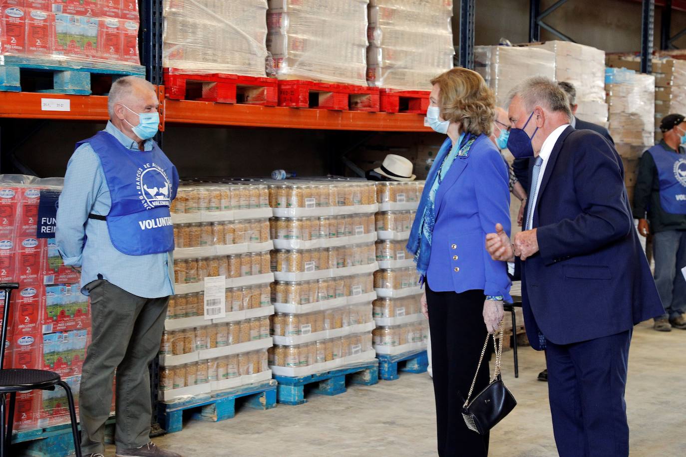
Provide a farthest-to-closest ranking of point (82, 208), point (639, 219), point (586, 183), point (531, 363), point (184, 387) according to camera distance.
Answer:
point (639, 219)
point (531, 363)
point (184, 387)
point (82, 208)
point (586, 183)

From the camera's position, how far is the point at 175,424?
587 centimetres

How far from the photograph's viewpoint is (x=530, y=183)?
4.12 metres

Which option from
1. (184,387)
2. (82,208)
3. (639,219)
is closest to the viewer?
(82,208)

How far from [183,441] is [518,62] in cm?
507

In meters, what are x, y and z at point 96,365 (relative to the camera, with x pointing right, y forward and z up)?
(-1.42, 4.85, -0.79)

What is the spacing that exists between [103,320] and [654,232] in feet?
24.2

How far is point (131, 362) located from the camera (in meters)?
5.15

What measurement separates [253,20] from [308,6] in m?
0.59

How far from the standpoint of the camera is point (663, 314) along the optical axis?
3723mm

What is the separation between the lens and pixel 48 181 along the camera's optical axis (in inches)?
207

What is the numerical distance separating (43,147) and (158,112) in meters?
2.00

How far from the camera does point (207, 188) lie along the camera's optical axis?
6031 mm

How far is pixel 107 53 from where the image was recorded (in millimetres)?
5340

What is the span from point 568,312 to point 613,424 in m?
0.55

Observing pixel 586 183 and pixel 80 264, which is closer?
pixel 586 183

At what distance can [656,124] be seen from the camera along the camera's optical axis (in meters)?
11.3

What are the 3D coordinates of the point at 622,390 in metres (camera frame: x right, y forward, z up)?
(1.27, 3.81, -0.74)

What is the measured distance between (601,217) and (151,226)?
2.57 meters

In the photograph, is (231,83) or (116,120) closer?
(116,120)

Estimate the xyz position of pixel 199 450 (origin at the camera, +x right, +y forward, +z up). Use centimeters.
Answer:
(-93, 549, -145)

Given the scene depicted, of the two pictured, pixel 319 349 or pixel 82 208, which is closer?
pixel 82 208

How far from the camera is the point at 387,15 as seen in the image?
7.36 metres
